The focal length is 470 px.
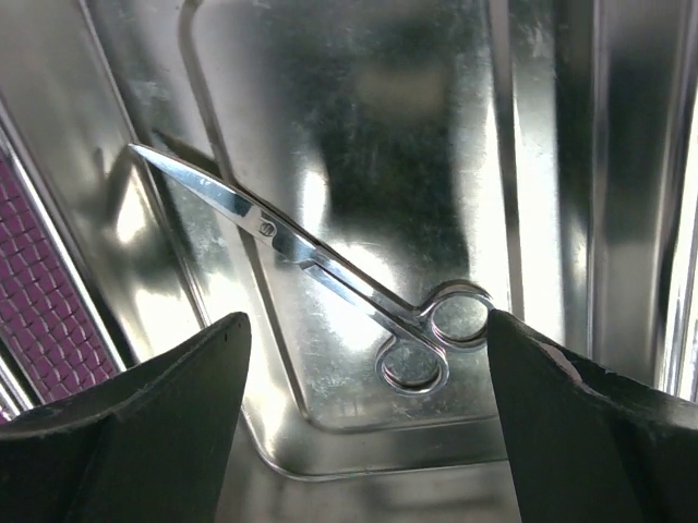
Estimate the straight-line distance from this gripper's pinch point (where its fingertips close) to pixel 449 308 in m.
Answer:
0.041

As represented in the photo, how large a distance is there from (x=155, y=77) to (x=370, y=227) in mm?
82

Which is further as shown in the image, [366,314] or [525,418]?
[366,314]

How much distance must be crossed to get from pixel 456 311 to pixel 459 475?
8.3 centimetres

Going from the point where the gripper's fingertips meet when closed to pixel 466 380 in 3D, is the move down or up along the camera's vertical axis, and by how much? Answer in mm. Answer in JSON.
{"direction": "down", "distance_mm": 29}

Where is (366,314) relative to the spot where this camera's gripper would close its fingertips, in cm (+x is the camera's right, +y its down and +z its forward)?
(0.1, 0.1, 3.0)

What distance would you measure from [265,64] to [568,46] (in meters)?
0.090

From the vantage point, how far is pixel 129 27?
0.142 meters

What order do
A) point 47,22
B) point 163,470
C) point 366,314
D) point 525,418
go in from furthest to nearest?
point 366,314 > point 47,22 > point 525,418 > point 163,470

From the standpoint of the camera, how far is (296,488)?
0.215 meters

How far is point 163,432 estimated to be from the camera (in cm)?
8.8

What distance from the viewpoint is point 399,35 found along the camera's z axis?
137 mm

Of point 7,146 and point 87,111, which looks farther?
point 87,111

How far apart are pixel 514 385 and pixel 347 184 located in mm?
82

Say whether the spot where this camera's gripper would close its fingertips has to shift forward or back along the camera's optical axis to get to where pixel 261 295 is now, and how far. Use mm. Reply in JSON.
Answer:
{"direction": "forward", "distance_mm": 31}

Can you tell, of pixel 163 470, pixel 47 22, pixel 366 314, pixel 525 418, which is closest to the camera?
pixel 163 470

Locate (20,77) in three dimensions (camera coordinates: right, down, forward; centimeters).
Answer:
(-8.5, -4.7, 12.5)

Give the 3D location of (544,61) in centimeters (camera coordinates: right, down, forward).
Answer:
(5.8, -5.9, 13.5)

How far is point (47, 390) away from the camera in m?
0.124

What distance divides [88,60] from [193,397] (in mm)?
108

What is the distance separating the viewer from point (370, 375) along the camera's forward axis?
0.629 ft

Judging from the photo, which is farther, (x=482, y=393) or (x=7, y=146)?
(x=482, y=393)

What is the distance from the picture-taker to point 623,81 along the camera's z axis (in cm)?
13.4

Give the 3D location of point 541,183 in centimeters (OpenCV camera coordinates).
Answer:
(6.3, -2.5, 15.1)

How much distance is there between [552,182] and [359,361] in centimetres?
9.9

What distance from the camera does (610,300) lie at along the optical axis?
0.164 metres

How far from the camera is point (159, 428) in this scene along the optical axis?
0.087 meters
